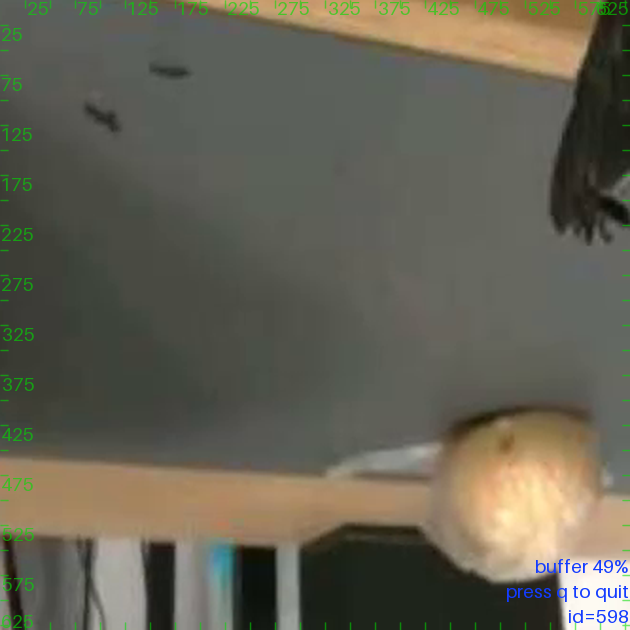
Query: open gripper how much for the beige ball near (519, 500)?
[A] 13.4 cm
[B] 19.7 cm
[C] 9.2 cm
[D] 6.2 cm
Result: C
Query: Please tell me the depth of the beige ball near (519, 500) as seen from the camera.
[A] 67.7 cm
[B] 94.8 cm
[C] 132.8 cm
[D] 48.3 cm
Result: D
